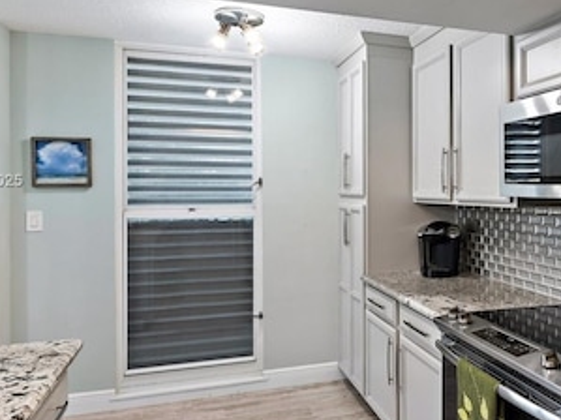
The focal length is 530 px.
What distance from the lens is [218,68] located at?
157 inches

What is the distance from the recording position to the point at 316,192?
4031 millimetres

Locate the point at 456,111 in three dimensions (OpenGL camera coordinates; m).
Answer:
(0.97, 0.54, -2.76)

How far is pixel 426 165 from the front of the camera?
3127mm

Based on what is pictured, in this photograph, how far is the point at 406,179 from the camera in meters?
3.35

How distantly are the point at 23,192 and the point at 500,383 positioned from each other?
3134 millimetres

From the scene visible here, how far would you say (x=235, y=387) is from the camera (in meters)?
4.01

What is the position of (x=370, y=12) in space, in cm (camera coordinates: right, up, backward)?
(38, 83, -216)

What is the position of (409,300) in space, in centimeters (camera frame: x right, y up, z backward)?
(64, -44, -256)

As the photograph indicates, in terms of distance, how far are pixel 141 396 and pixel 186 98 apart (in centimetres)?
207

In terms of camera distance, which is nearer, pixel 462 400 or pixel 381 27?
pixel 462 400

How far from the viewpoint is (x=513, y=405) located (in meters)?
1.67

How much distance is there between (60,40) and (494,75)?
2.76m

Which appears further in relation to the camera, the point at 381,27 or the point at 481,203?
the point at 381,27

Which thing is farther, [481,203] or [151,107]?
[151,107]

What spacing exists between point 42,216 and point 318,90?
201cm

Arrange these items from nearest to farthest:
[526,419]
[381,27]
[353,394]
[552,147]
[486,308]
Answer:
[526,419] < [552,147] < [486,308] < [381,27] < [353,394]

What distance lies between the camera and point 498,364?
5.76 ft

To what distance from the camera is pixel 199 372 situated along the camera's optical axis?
4033mm

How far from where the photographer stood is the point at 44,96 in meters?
3.70

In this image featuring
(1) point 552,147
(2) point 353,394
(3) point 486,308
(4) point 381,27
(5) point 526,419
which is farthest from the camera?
(2) point 353,394

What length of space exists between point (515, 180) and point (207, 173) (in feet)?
7.91

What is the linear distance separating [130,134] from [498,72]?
2550 millimetres
